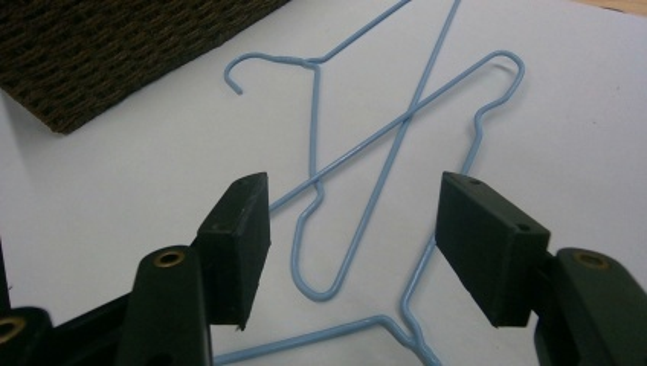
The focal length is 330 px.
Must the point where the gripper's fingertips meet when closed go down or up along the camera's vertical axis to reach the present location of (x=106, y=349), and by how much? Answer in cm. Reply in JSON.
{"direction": "down", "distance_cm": 2.4}

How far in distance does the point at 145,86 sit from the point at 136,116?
0.046 metres

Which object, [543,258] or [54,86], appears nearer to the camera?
[543,258]

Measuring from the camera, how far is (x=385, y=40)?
1.038 feet

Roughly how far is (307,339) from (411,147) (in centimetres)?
14.4

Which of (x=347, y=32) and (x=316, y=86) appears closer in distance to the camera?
(x=316, y=86)

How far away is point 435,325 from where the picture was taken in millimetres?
170

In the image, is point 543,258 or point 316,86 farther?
point 316,86

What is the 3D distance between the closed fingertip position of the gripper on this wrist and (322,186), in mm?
122

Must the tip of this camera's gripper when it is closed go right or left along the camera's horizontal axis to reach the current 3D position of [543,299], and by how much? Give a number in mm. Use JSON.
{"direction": "right", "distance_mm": 36}

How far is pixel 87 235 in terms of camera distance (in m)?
0.254

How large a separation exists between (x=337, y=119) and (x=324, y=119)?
0.012 metres

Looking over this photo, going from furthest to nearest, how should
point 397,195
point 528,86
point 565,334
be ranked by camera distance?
point 528,86 > point 397,195 > point 565,334

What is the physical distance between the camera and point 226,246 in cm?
7.0

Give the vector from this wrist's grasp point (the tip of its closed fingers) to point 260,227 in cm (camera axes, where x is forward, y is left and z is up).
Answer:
(-2.3, 2.6, -0.6)

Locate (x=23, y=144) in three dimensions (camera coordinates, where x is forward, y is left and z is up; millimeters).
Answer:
(337, 306, 39)

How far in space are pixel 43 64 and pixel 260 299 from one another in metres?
0.288

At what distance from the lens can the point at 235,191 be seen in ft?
0.297

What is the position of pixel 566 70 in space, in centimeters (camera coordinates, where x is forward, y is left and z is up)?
(25.0, -18.5, 8.5)

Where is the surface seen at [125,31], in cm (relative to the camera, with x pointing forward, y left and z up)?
(31.2, 18.7, 14.4)

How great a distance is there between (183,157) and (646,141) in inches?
12.88

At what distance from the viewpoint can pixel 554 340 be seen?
0.204 feet

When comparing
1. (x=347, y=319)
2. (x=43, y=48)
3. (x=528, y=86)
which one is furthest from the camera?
(x=43, y=48)

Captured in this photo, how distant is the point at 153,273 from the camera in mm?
62

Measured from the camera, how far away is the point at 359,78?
11.52 inches

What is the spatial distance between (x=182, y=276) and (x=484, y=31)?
1.073 ft

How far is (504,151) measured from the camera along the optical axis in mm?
220
